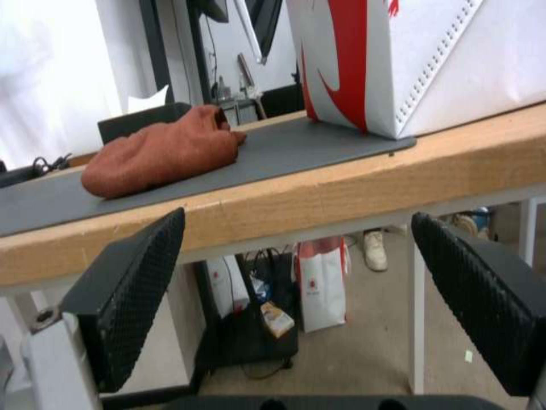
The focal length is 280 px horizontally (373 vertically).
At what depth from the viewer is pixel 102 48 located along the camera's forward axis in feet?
2.661

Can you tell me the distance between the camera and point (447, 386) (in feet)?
3.041

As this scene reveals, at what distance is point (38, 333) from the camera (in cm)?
6.2

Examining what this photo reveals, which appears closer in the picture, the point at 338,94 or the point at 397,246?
the point at 338,94

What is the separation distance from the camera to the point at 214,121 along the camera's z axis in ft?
1.001

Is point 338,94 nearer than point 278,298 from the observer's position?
Yes

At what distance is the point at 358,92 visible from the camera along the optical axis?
0.249 m

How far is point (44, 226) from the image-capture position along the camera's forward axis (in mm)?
208

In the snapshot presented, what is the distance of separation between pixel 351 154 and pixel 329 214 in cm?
5.0

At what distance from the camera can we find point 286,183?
17.7 centimetres

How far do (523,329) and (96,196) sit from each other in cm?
28.5

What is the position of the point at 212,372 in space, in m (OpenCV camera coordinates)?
(-0.264, 0.549, 1.205)

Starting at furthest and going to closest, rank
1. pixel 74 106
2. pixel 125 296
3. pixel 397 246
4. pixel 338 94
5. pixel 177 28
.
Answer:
pixel 397 246 > pixel 177 28 > pixel 74 106 > pixel 338 94 > pixel 125 296

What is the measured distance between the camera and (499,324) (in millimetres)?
78

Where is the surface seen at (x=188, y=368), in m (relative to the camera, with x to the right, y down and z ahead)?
(-0.340, 0.490, 1.104)

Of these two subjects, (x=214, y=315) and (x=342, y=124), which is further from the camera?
(x=214, y=315)

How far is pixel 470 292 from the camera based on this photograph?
0.089 m

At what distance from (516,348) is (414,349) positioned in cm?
93.9

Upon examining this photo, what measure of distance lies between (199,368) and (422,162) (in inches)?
46.52

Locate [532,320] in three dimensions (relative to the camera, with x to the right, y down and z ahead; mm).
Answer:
(64, 21, 68)

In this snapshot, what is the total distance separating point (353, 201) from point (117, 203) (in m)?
0.186

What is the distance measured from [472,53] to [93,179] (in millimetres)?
309

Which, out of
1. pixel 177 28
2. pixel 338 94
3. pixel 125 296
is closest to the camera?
pixel 125 296
